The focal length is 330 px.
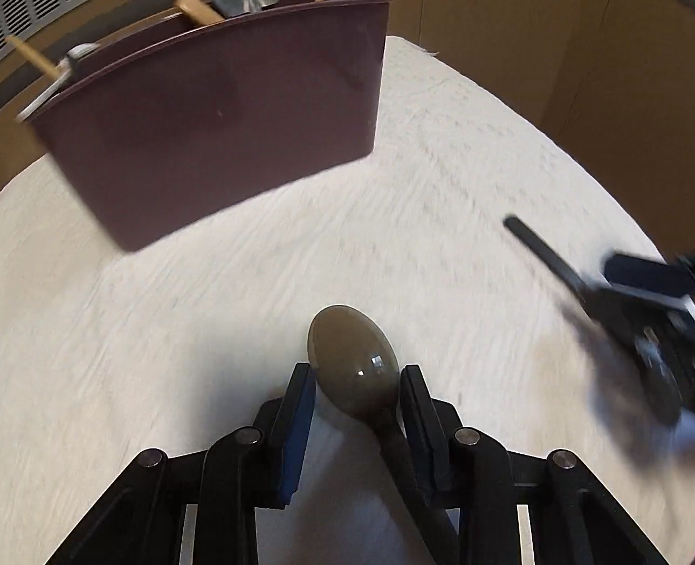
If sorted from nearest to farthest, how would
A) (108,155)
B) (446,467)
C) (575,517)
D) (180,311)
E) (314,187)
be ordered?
(575,517)
(446,467)
(108,155)
(180,311)
(314,187)

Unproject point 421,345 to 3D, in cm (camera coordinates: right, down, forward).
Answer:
(3.2, 2.7, 13.8)

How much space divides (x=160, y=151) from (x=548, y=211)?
0.22 metres

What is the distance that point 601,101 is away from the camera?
472 mm

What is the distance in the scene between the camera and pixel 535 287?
15.2cm

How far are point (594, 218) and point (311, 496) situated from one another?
0.24 metres

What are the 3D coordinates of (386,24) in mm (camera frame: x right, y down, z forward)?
(19, -132, 131)

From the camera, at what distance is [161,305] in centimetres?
14.8

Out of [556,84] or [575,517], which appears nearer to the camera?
[575,517]

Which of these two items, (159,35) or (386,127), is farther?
(386,127)

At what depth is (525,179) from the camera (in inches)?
7.74

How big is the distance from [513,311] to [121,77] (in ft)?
0.67

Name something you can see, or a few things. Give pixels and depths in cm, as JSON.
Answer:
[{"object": "table", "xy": [111, 351], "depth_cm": 13.4}, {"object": "maroon utensil caddy", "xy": [224, 114], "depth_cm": 13.2}, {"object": "dark spoon", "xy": [354, 368], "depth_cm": 12.5}]

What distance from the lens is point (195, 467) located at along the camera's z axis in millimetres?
70

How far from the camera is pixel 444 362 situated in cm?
13.4

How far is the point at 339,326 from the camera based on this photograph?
0.14m

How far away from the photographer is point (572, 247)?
166 millimetres

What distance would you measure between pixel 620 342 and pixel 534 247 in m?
0.07
